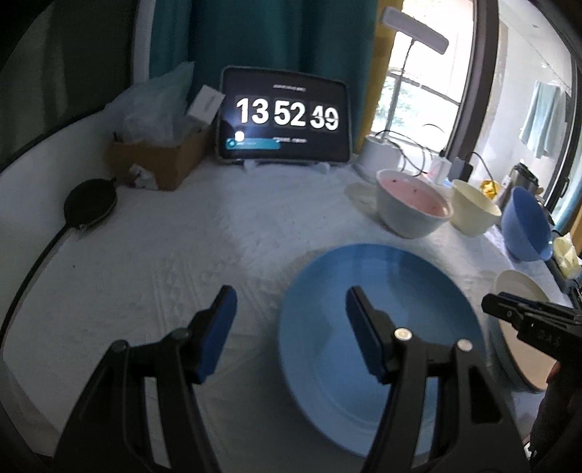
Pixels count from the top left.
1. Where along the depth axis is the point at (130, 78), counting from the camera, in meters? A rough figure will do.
0.24m.
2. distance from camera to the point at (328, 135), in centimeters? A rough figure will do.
38cm.
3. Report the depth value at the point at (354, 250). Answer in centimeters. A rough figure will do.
20cm.
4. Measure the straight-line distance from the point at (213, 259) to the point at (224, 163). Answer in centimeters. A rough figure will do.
21cm.
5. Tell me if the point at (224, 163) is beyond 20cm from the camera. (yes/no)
Yes.
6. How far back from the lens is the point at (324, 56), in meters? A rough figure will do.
0.32m.
